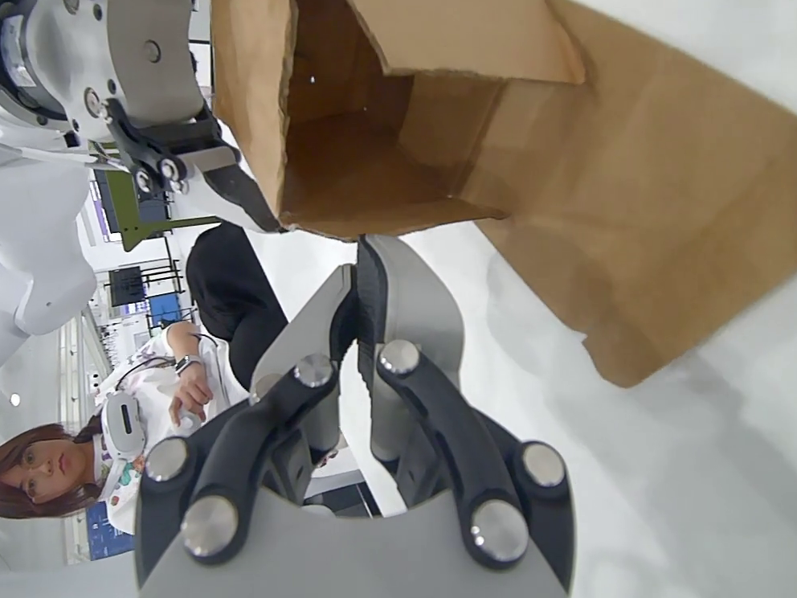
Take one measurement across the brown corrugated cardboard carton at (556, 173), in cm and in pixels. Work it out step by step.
Physical size ≈ 17.6 cm
Opposite edges: (213, 9), (781, 281)
Apparent size = √((781 - 213)² + (281 - 9)²) = 630 px
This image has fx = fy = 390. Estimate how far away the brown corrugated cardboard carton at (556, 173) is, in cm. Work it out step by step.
Distance = focal length × physical size / apparent size = 390 × 17.6 / 630 = 10.9 cm
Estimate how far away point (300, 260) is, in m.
0.36
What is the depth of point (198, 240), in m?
0.68
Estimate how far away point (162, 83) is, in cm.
15.7
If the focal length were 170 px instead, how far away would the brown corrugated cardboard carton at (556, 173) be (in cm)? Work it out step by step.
Distance = focal length × physical size / apparent size = 170 × 17.6 / 630 = 4.7 cm
